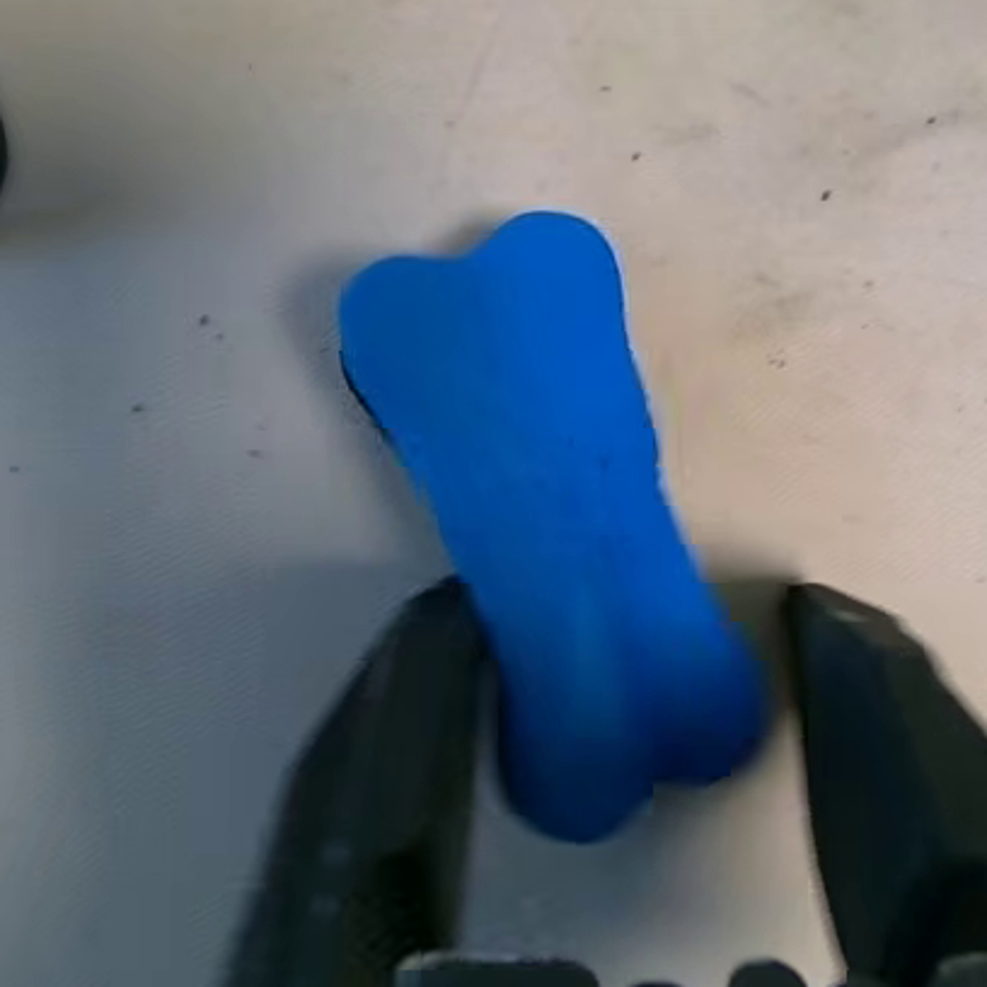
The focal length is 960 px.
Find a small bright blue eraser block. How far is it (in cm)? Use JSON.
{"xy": [487, 356], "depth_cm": 11.2}
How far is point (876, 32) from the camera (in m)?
0.13
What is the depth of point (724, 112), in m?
0.13
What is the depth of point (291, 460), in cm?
13.5
